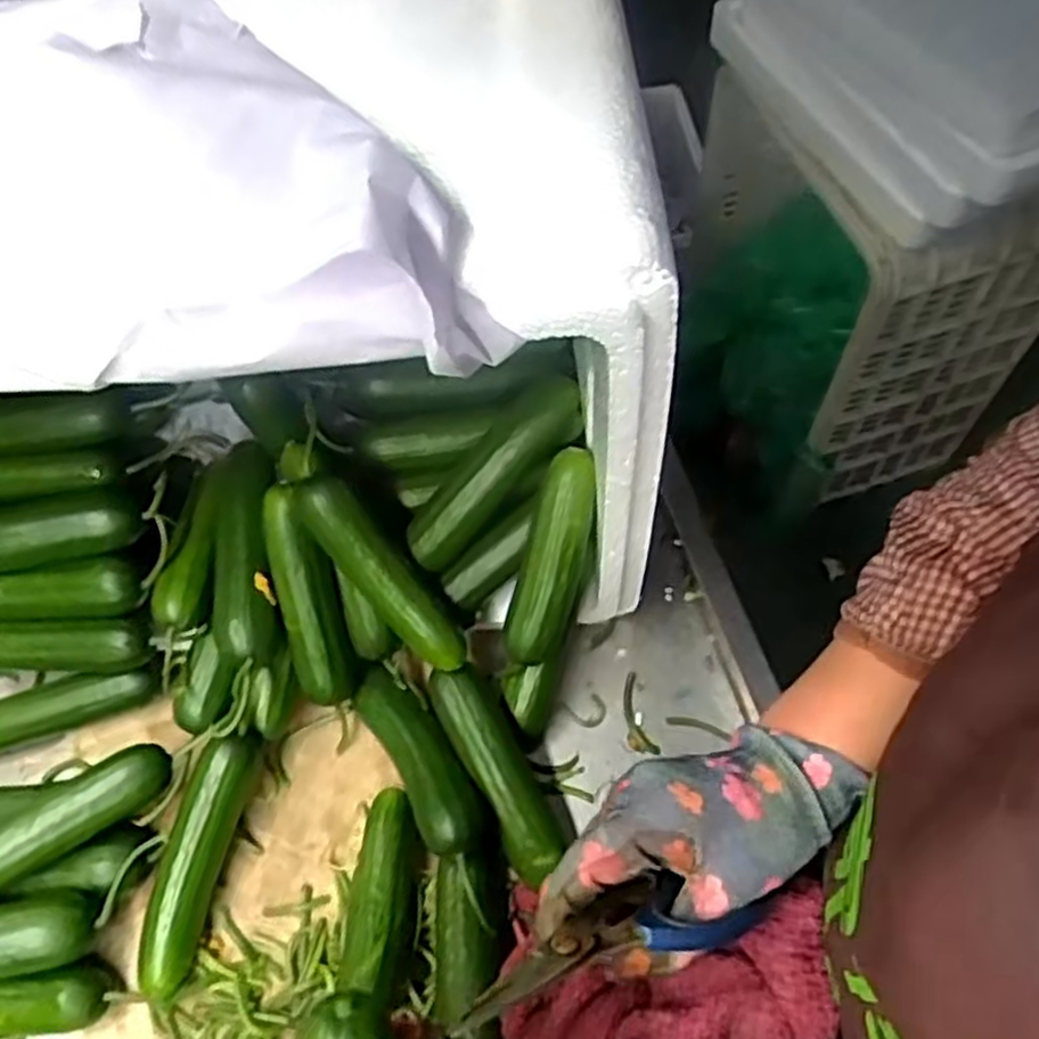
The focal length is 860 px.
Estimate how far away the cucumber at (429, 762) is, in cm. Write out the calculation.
Opposite edges: (373, 666), (469, 852)
Physical size ≈ 11.3 cm
Size in the image = sqrt((469 - 373)^2 + (852 - 666)^2) = 209 px
Depth = focal length * physical size / size in the image = 860 * 11.3 / 209 = 46.5 cm
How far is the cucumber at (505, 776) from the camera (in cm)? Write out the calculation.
Opposite edges: (436, 670), (542, 882)
Physical size ≈ 13.1 cm
Size in the image = sqrt((542 - 436)^2 + (882 - 670)^2) = 237 px
Depth = focal length * physical size / size in the image = 860 * 13.1 / 237 = 47.5 cm
